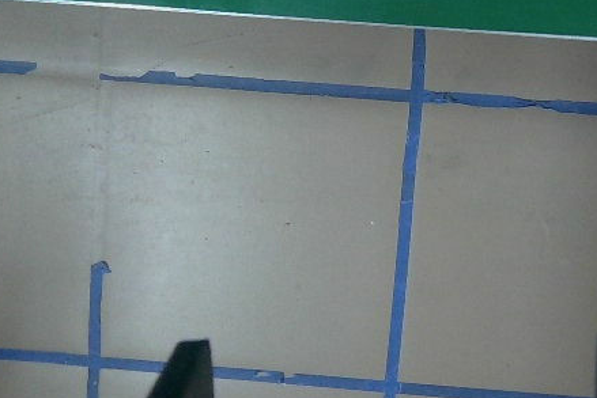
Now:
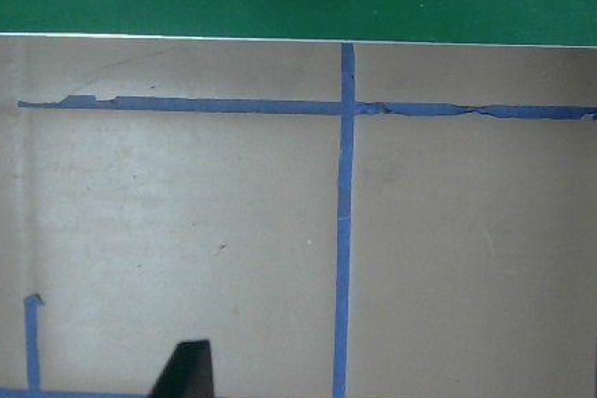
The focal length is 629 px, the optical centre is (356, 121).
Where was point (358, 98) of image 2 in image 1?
[426, 87]
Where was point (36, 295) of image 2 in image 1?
[103, 262]
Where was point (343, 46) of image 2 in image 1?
[415, 37]
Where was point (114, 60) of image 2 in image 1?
[196, 39]
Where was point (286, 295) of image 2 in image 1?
[345, 274]
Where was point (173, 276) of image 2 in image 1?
[237, 250]
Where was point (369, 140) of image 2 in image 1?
[435, 128]
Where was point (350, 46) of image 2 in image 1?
[422, 36]
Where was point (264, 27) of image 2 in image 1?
[355, 10]
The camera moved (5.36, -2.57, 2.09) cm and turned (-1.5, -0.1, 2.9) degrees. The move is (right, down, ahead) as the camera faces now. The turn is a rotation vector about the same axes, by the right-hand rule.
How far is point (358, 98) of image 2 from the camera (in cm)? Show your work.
Same point in image 1: (426, 87)
Lens distortion: small
Without the rotation = (426, 87) rotated by (1.5, 0.1, -2.9) degrees = (425, 67)
Shift in x = 425 − 358 = 67 px
Pixels from centre = 425 − 356 = 69 px
Depth = (focal length × move right − pixels from centre × move ahead) / shift = (629 × 5.36 − 69 × 2.09) / 67 = (3371.44 − 144.21) / 67 = 3227.23 / 67 = 48.2 cm
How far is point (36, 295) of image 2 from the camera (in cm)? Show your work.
Same point in image 1: (103, 262)
Lens distortion: small
Without the rotation = (103, 262) rotated by (1.5, 0.1, -2.9) degrees = (113, 257)
Shift in x = 113 − 36 = 77 px
Pixels from centre = 113 − 356 = -243 px
Depth = (focal length × move right − pixels from centre × move ahead) / shift = (629 × 5.36 − (-243) × 2.09) / 77 = (3371.44 − (-507.87)) / 77 = 3879.31 / 77 = 50.4 cm
